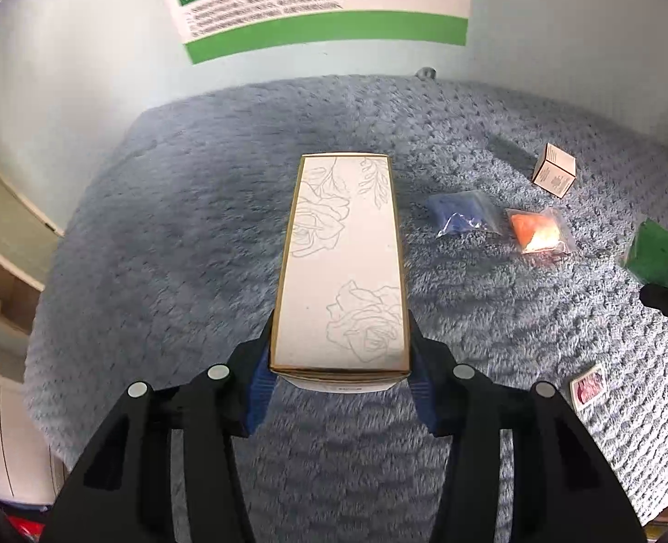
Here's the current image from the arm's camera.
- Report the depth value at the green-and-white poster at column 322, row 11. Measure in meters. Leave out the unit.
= 0.27
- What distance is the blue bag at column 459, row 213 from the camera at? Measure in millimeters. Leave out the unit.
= 215
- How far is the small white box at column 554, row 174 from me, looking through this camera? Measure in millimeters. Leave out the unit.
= 212
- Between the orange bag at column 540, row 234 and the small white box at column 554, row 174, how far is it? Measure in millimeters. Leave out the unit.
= 81
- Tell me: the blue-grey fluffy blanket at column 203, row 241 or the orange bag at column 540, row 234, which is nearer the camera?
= orange bag
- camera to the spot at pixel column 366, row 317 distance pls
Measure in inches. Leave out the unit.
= 4
